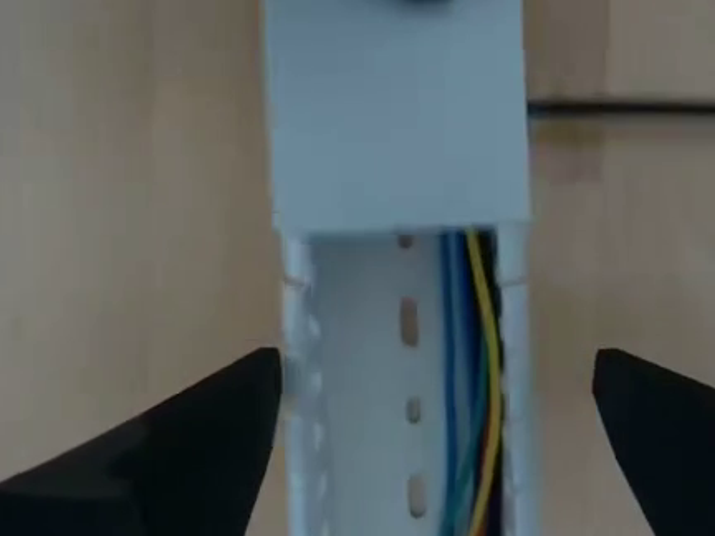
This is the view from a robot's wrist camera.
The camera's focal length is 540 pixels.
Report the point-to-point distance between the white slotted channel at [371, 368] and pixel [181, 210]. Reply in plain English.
approx 76 millimetres
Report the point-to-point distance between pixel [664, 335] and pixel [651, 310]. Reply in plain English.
approx 8 millimetres
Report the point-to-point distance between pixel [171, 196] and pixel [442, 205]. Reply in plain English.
approx 96 millimetres
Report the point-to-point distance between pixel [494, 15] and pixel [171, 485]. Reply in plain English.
approx 99 millimetres
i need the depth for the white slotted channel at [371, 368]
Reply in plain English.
Depth: 140 millimetres.
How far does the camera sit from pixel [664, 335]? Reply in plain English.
About 152 millimetres.
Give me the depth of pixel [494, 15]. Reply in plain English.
Roughly 105 millimetres.
